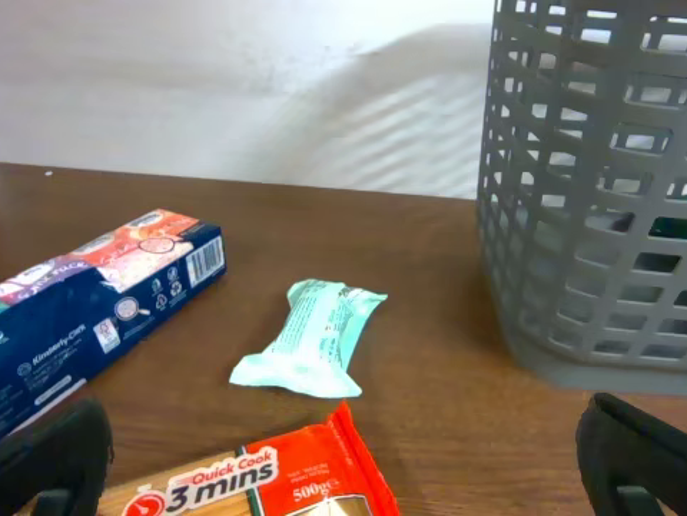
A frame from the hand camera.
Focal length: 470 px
the container @ (653, 201) left/right of gripper - Right
the container @ (653, 201) forward separation from fingertips along the approach axis - 14.9 centimeters
